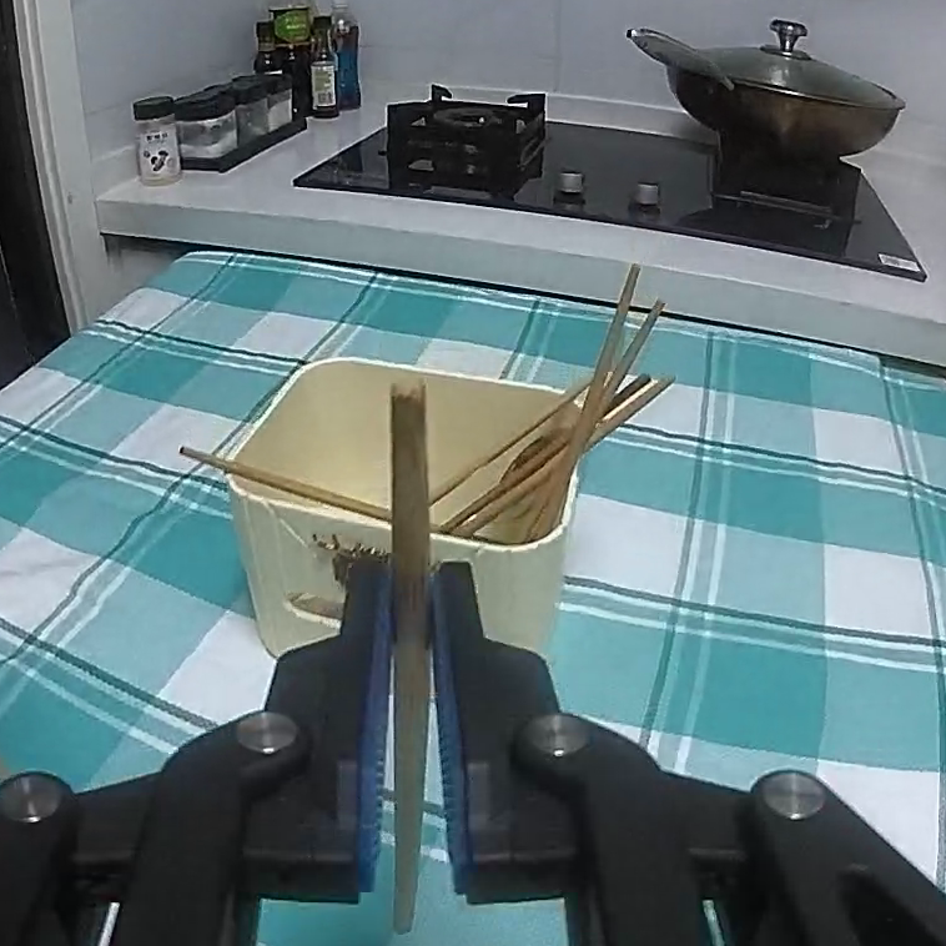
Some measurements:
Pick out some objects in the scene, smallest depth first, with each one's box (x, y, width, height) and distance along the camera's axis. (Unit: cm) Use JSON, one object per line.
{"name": "cream plastic container", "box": [228, 358, 349, 297], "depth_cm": 44.9}
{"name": "spice jar", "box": [132, 95, 50, 90], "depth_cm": 93.0}
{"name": "spice jar", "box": [175, 87, 63, 78], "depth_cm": 96.6}
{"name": "black gas stove", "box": [296, 86, 629, 195], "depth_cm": 97.6}
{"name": "spice jar", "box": [230, 76, 36, 73], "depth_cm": 103.4}
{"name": "spice jar", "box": [263, 71, 30, 63], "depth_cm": 111.0}

